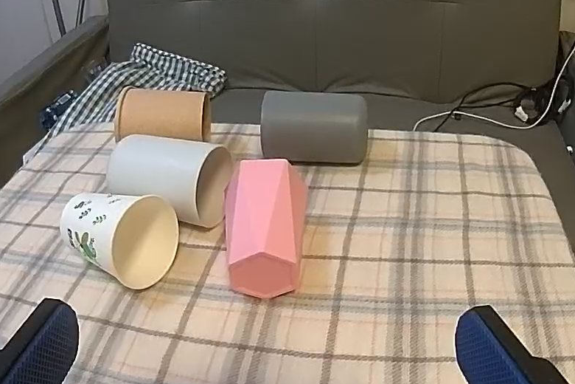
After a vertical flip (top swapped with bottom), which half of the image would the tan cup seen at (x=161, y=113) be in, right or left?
left

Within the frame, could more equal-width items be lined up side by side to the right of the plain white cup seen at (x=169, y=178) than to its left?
yes

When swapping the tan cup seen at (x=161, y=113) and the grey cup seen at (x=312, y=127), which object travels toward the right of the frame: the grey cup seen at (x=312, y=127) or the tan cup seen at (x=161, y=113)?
the tan cup

